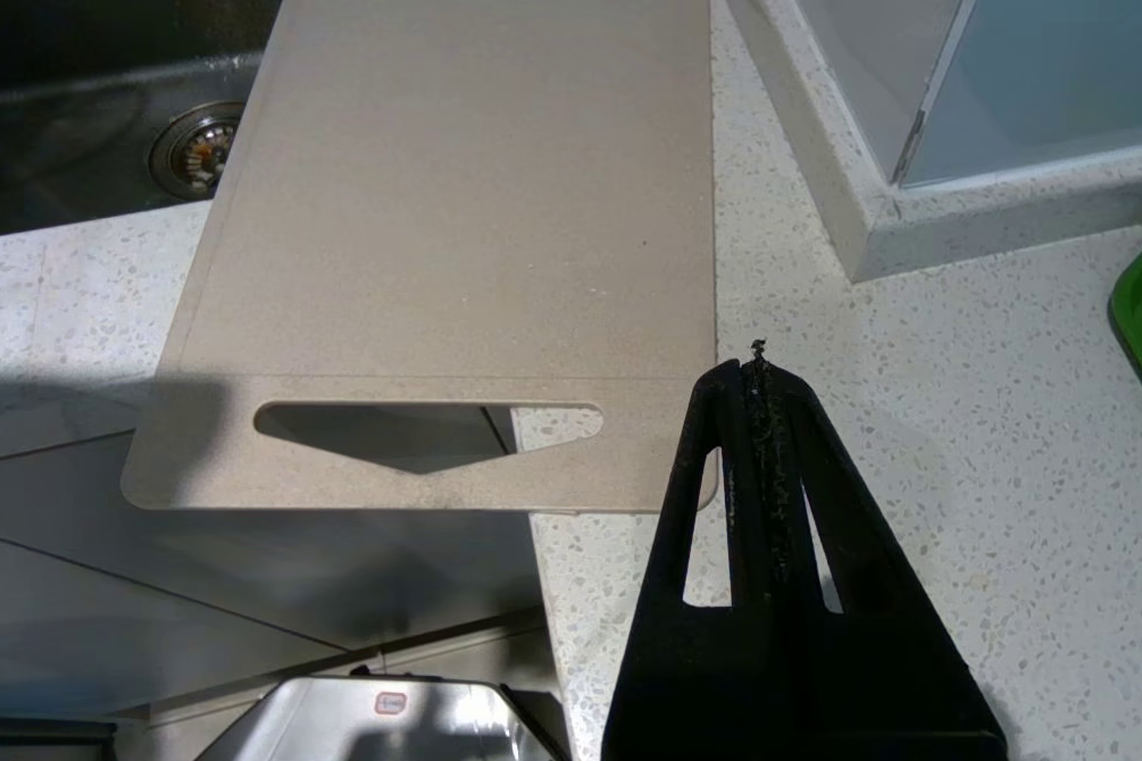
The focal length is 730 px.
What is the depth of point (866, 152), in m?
0.32
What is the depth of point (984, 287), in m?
0.34
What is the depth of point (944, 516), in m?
0.29
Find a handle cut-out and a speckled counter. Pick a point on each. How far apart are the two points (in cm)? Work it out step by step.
Handle cut-out: at (427, 428), depth ≈ 32.2 cm
Speckled counter: at (973, 478), depth ≈ 29.6 cm
Offset across the image ≈ 23.1 cm
Depth offset = 32.2 − 29.6 = 2.6 cm
Straight-line distance = √(offset across the image² + depth offset²) = √(23.1² + 2.6²) = 23.2 cm
